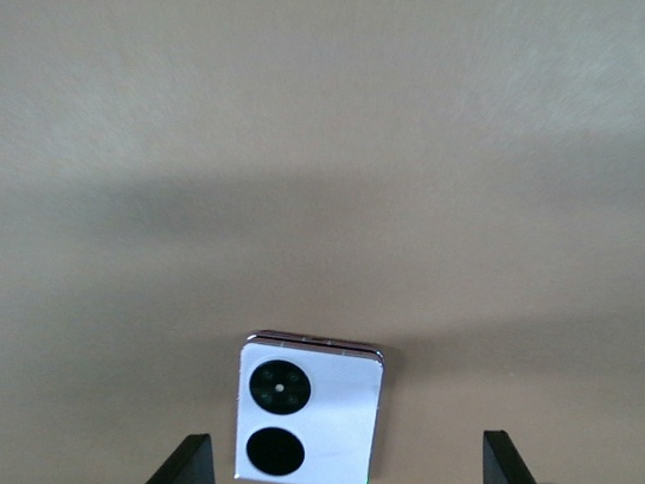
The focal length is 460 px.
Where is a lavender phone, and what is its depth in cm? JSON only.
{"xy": [310, 411], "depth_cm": 23.7}
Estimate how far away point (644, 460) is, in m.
0.26
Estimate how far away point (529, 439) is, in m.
0.26
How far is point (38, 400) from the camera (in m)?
0.26
